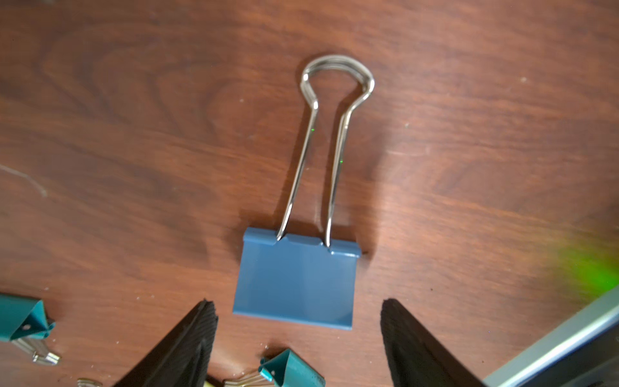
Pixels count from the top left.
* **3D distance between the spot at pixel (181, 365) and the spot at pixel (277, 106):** 8.1 centimetres
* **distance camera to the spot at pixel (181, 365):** 6.5 centimetres
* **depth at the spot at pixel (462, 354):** 14.3 centimetres
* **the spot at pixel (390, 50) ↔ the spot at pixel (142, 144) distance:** 9.1 centimetres
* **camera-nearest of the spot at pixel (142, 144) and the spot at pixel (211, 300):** the spot at pixel (142, 144)
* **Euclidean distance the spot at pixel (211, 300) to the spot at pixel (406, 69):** 13.8 centimetres
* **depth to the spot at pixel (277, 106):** 7.4 centimetres
